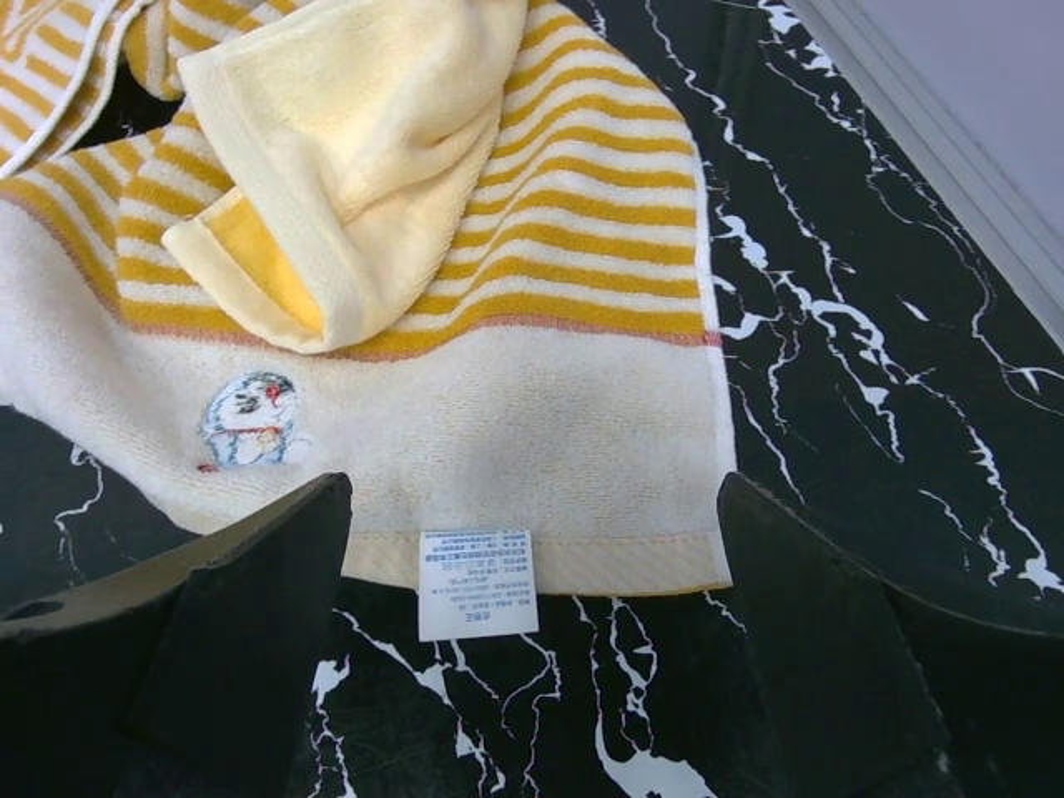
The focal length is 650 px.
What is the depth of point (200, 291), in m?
0.247
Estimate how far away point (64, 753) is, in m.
0.062
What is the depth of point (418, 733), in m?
0.188
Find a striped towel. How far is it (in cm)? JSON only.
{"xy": [566, 233], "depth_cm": 24.2}
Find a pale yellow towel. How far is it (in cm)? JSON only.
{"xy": [351, 117], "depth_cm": 25.4}
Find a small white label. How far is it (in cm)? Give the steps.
Pixel: (477, 582)
Edge pixels: (419, 586), (534, 586)
Apparent size = 534 - 419 = 115 px
Real size ≈ 3.4 cm
Distance = focal length * real size / apparent size = 650 * 3.4 / 115 = 19.2 cm
